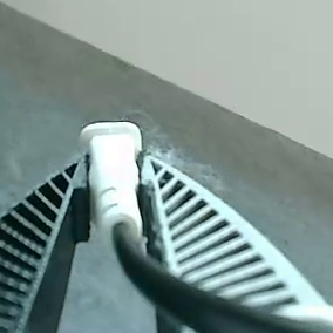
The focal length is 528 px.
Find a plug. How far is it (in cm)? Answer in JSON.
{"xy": [110, 150], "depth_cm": 12.5}
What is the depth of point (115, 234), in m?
0.104
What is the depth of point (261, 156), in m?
0.485
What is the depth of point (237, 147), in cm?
48.0
